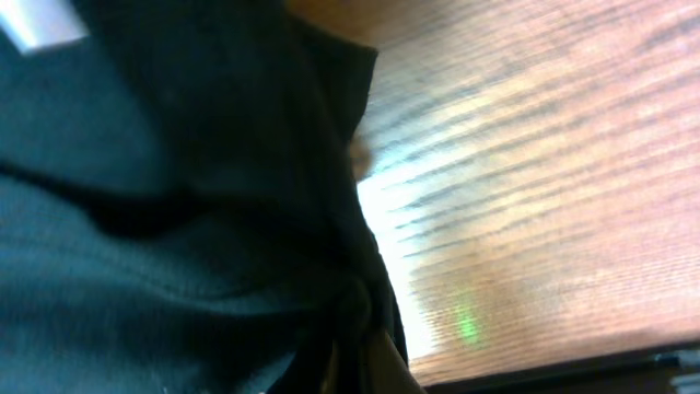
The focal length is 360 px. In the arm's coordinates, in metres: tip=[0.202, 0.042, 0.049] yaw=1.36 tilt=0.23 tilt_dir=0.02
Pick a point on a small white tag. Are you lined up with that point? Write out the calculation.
Small white tag: at (42, 25)
Where the gripper would land: (339, 192)
Gap right in the image ≈ -0.083 m
Gap up in the image ≈ 0.063 m
Image right, in the arm's axes = (cos(yaw), sin(yaw)) = (cos(1.36), sin(1.36)) = (0.209, 0.978)
Image up, in the arm's axes = (-sin(yaw), cos(yaw)) = (-0.978, 0.209)
Move = gap right × image right + gap up × image up = -0.083 × (0.209, 0.978) + 0.063 × (-0.978, 0.209) = (-0.079, -0.068) m
Goal = tip + move = (0.202, 0.042) + (-0.079, -0.068) = (0.123, -0.026) m
Length of the move = √((-0.079)² + (-0.068)²) = 0.104 m
Lined up (within 0.02 m)? 0.104 ≥ 0.02, so no
